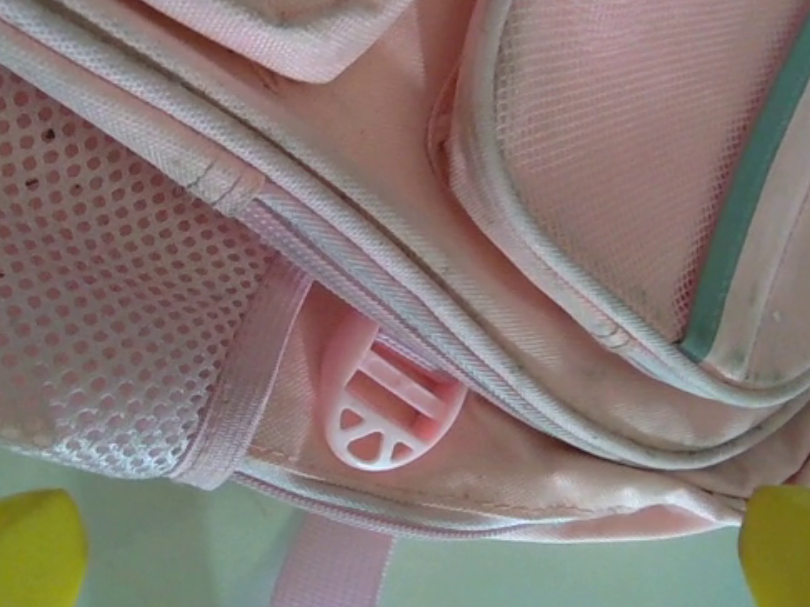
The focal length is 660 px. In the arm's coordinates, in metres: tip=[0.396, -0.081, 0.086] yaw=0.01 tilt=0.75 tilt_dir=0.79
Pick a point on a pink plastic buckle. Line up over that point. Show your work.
Pink plastic buckle: pixel (385, 409)
Going straight down, the gripper lands at: (298, 468)
Error right in the picture ≈ 0.018 m
Error up in the picture ≈ 0.011 m
Picture right, in the arm's axes = (cos(yaw), sin(yaw)) = (cos(0.01), sin(0.01)) = (1.000, 0.010)
Picture up, in the arm's axes = (-sin(yaw), cos(yaw)) = (-0.010, 1.000)
Move = error right * picture right + error up * picture up = 0.018 * (1.000, 0.010) + 0.011 * (-0.010, 1.000) = (0.018, 0.011) m
New position = tip + move = (0.396, -0.081) + (0.018, 0.011) = (0.414, -0.070) m
Length of the move = sqrt(0.018^2 + 0.011^2) = 0.021 m
Lined up to begin with (within 0.02 m)? 0.021 >= 0.02, so no
